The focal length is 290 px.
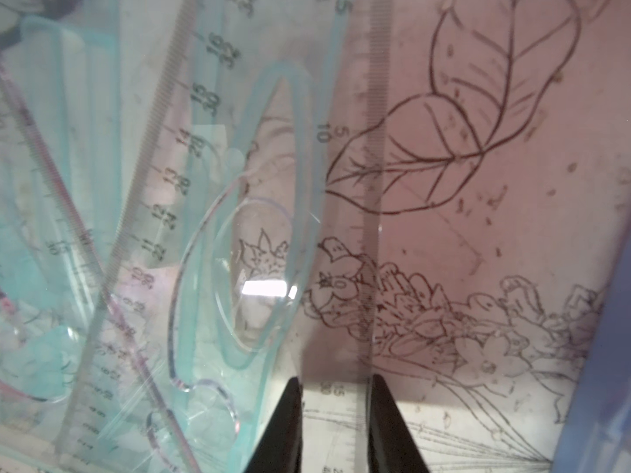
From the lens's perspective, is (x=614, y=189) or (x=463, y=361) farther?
(x=463, y=361)

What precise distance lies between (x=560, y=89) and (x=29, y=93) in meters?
0.14

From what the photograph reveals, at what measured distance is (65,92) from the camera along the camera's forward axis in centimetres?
8.5

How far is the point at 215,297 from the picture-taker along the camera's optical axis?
0.10 metres

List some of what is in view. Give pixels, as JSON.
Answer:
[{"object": "clear ruler", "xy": [359, 83]}]

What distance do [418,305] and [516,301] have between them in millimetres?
26

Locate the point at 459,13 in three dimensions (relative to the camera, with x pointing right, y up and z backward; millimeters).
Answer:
(31, 44, -59)

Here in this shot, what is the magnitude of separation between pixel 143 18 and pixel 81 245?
2.72 inches

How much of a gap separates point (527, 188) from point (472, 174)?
1.3cm

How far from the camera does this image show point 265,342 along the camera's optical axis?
10.0cm

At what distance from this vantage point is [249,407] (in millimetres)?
112

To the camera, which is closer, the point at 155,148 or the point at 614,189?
the point at 614,189

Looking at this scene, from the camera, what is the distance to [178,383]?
0.11m

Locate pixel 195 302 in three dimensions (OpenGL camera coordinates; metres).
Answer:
(-0.039, -0.020, -0.100)

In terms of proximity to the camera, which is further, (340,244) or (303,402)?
(303,402)

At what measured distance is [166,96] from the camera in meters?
0.08

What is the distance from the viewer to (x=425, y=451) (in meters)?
0.10

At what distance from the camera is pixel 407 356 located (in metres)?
0.09
